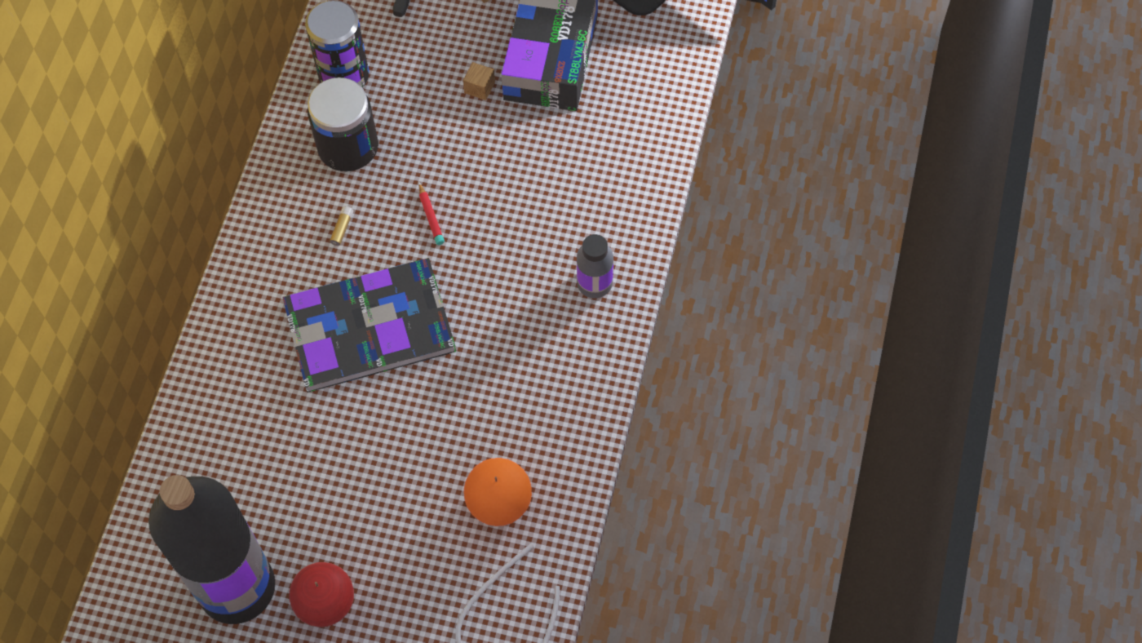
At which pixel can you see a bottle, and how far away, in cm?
(595, 267), 198.8 cm

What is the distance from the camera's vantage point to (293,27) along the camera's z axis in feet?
8.689

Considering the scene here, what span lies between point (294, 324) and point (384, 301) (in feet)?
0.365

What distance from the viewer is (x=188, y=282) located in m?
2.429

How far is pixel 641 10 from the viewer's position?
2226 millimetres

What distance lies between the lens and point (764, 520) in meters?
2.750

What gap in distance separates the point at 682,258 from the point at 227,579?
54.58 inches

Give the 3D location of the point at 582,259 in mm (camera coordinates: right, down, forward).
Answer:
(13, -74, 1991)

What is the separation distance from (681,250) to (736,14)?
0.521 m

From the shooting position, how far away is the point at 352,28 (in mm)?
2083

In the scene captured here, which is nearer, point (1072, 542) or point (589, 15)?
point (589, 15)

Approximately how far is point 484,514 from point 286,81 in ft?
2.208

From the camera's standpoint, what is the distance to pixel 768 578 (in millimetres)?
2707

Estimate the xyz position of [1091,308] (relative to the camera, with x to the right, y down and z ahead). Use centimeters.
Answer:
(89.9, -2.3, 291.3)

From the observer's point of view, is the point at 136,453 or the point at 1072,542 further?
the point at 1072,542

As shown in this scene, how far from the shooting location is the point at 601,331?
2032mm

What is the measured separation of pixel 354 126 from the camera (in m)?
2.052

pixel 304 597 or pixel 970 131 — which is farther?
pixel 970 131
